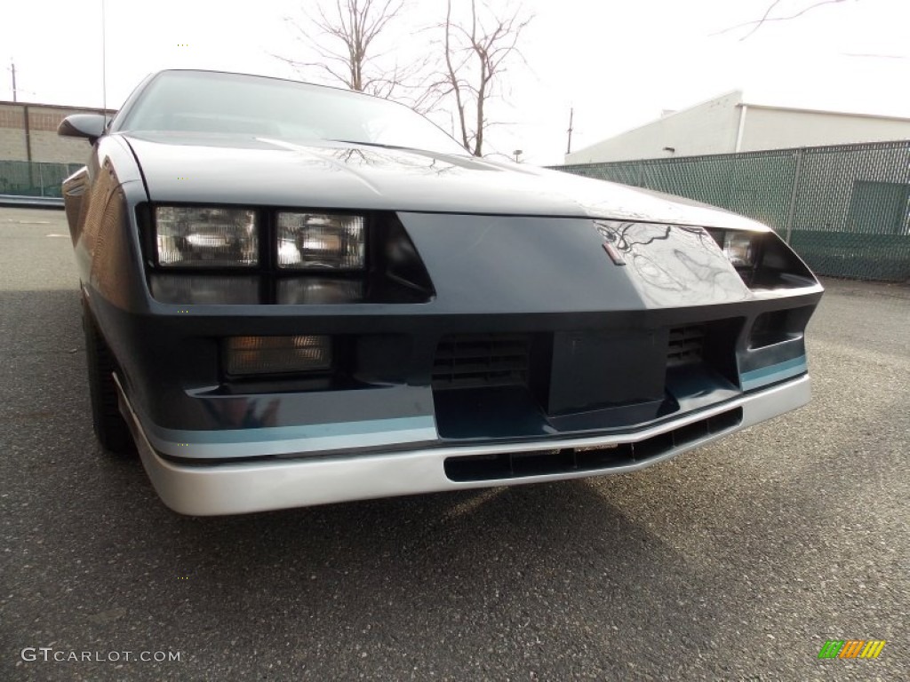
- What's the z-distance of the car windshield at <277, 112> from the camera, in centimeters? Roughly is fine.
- 272 centimeters
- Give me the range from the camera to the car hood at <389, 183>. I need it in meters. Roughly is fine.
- 1.66 meters
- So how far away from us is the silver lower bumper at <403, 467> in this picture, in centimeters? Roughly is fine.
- 152 centimeters
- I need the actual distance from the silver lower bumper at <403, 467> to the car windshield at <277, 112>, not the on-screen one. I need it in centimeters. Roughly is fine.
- 173 centimeters
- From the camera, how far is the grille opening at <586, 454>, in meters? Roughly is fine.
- 1.73 meters
